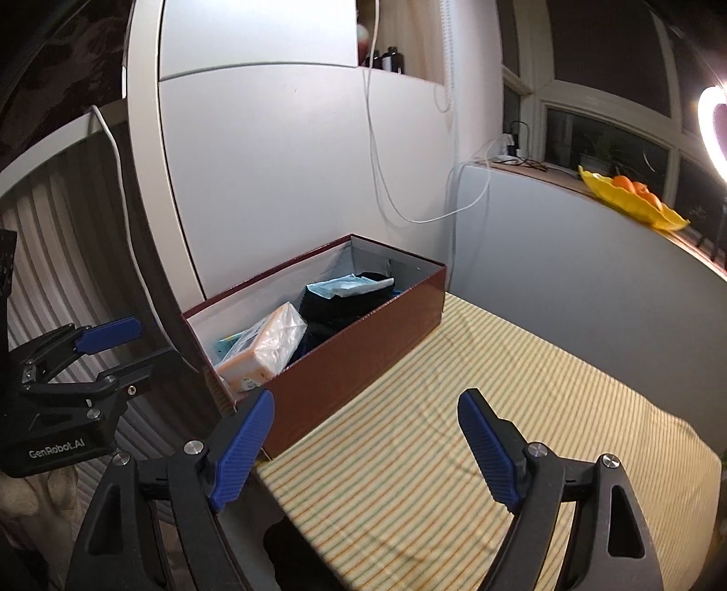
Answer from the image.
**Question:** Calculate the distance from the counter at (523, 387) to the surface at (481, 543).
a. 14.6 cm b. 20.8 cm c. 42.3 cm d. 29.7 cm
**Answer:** b.

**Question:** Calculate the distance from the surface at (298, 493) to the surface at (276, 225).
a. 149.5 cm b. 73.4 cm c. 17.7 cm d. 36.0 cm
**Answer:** d.

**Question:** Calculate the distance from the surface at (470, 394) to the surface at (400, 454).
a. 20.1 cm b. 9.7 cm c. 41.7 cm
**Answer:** a.

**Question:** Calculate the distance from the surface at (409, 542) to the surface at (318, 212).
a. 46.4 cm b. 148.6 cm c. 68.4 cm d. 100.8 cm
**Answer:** a.

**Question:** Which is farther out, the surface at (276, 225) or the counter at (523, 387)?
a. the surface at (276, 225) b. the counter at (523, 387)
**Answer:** a.

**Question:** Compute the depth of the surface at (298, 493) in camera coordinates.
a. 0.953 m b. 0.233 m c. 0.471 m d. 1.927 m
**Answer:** b.

